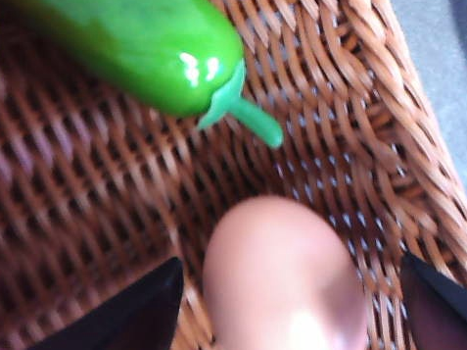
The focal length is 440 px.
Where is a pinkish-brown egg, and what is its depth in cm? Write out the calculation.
Location: (286, 298)
Edges: (205, 295), (365, 295)
Apparent size = 365 - 205 = 160 px
Physical size: about 4.5 cm
Distance = focal length * physical size / apparent size = 440 * 4.5 / 160 = 12.4 cm
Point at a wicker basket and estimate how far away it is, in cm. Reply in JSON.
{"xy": [383, 121], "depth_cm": 11.8}
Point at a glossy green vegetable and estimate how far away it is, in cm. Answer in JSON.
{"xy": [111, 13], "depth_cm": 10.1}
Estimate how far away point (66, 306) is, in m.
0.13
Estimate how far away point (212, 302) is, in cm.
12.2
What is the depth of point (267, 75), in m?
0.13
